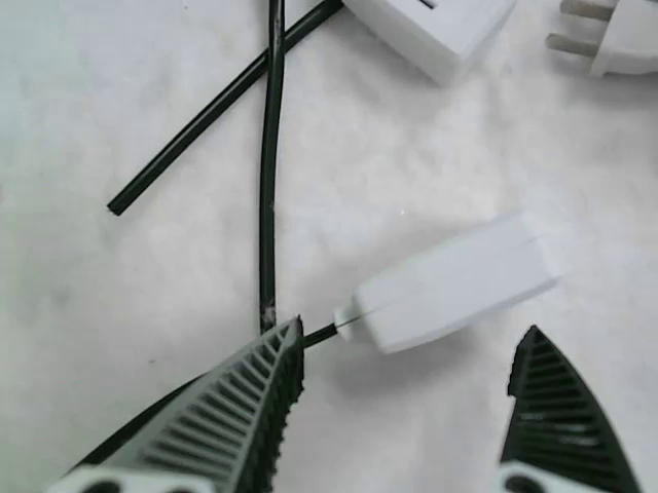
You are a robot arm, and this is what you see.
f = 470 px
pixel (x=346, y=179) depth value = 13.3 centimeters
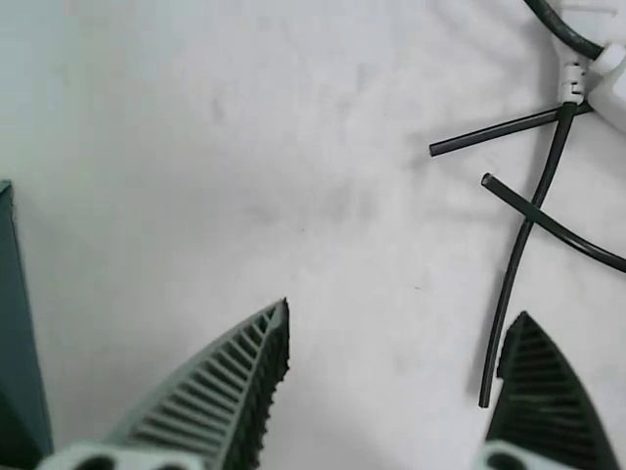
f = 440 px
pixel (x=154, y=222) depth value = 18.6 centimeters
